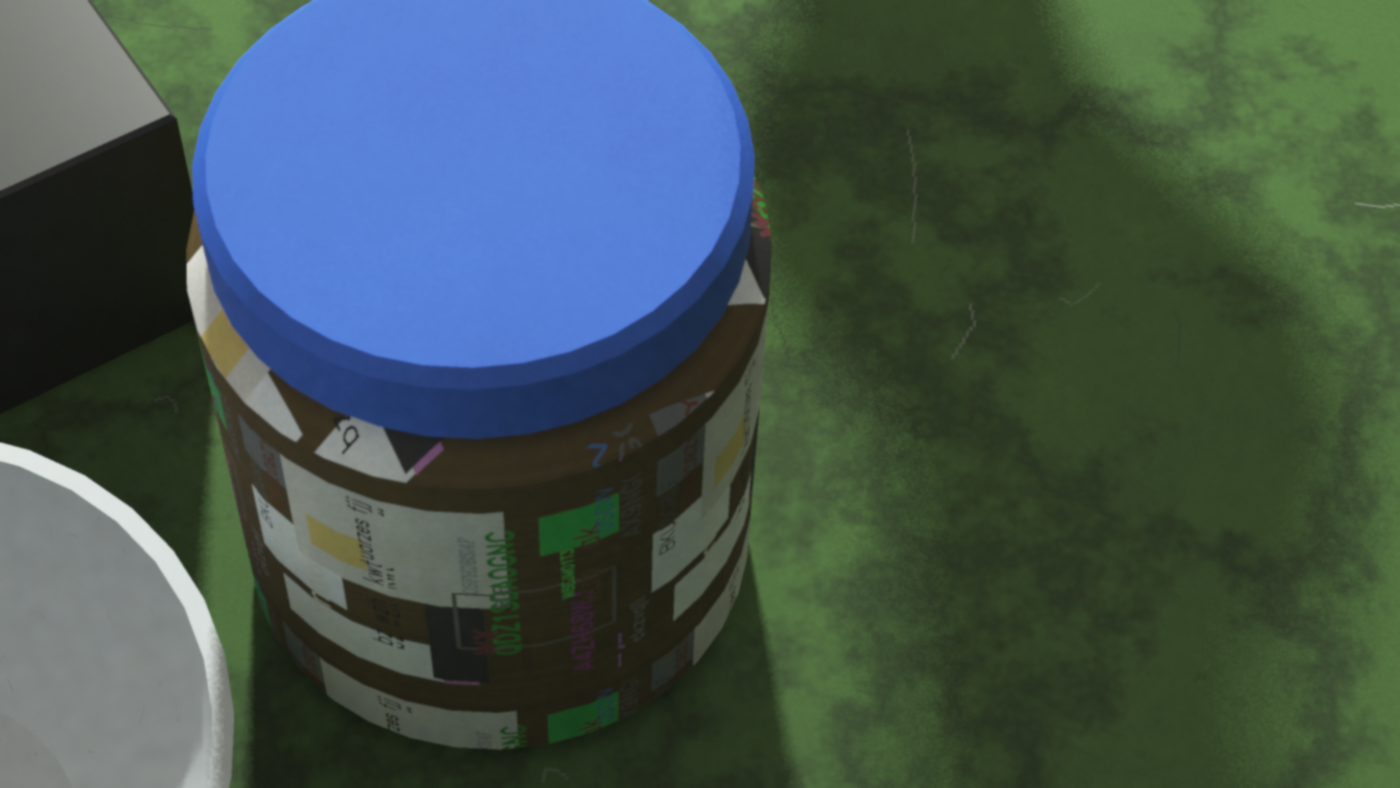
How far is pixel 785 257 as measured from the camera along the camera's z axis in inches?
17.87

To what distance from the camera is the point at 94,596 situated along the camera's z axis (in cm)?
38.3

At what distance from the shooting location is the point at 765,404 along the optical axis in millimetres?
435

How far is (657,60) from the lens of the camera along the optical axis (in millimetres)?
345

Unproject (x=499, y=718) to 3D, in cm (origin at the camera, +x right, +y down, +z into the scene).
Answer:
(-3.0, 4.9, 38.1)

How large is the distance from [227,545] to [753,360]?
11.1cm

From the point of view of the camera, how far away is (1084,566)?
41.8cm

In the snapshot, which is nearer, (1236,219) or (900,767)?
(900,767)

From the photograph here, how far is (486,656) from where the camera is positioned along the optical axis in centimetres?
36.5

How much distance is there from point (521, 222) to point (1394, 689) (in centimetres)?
17.2

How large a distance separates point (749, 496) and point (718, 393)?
2.05 inches

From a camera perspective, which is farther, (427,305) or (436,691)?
(436,691)

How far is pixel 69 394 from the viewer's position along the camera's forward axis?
0.432 meters

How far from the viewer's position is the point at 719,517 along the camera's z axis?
1.214 feet

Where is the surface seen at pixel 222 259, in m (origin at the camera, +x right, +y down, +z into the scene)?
(-0.062, -0.017, 0.325)

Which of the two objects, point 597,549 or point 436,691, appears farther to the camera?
point 436,691

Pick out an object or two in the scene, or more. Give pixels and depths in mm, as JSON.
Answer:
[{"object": "jar", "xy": [485, 353], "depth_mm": 316}]

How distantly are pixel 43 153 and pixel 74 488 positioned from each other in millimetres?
56
